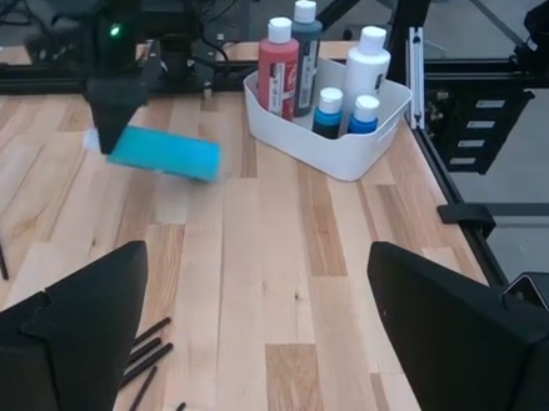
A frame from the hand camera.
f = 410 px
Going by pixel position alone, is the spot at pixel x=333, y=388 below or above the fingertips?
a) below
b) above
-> a)
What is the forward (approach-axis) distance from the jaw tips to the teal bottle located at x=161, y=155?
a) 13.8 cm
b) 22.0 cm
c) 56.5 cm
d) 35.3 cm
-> d)
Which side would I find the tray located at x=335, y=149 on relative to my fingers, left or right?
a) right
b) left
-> a)
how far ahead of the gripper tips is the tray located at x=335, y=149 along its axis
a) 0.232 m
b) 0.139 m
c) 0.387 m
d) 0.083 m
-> c)
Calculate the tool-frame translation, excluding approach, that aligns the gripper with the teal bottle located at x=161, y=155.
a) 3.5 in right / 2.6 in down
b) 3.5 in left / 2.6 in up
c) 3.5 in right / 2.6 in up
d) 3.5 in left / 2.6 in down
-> d)
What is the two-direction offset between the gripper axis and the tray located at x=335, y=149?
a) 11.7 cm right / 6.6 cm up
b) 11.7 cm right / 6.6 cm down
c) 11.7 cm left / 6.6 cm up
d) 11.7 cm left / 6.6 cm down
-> b)
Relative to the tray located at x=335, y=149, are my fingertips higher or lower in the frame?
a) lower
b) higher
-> a)
